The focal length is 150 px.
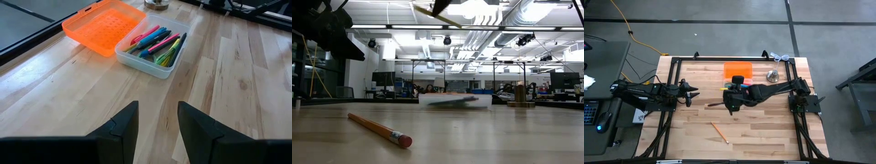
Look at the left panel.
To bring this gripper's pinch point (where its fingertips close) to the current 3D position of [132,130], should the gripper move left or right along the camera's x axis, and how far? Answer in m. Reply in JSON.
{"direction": "left", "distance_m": 0.018}

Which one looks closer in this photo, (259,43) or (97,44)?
(97,44)

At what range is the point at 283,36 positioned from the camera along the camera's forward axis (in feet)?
1.76

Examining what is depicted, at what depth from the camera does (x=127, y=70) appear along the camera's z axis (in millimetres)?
325

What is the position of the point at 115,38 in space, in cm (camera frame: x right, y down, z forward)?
(-8.2, -11.8, 38.5)

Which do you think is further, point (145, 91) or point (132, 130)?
point (145, 91)

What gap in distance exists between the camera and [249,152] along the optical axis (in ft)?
0.14

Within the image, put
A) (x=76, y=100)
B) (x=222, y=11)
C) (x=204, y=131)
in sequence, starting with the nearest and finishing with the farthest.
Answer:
(x=204, y=131) < (x=76, y=100) < (x=222, y=11)

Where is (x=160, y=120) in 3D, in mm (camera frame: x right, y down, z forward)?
(24, 64, 256)

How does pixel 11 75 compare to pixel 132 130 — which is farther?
pixel 11 75

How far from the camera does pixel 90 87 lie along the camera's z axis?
283 millimetres

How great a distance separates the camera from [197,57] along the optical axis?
38.9cm

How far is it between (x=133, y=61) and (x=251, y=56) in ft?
1.16

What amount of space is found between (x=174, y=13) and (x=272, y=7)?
360 millimetres

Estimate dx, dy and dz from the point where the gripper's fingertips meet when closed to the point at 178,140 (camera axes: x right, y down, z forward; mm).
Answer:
(40, 73, 126)

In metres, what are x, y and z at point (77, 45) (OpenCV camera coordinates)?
(-0.171, -0.093, 0.361)

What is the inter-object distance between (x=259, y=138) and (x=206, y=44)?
279 millimetres

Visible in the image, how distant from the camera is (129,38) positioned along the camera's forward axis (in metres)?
0.36

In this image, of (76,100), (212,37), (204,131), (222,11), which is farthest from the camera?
(222,11)

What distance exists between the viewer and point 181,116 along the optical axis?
0.10m

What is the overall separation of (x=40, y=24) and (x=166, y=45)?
2098 mm

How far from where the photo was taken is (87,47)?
35.9 centimetres

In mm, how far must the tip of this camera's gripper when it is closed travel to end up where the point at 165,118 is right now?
156

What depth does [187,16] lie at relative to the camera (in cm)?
54.8

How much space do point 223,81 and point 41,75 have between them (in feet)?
1.27

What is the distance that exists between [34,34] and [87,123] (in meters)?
0.27

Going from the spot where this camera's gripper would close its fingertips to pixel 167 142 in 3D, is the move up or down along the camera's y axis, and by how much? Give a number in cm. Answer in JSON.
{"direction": "down", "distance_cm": 7.4}
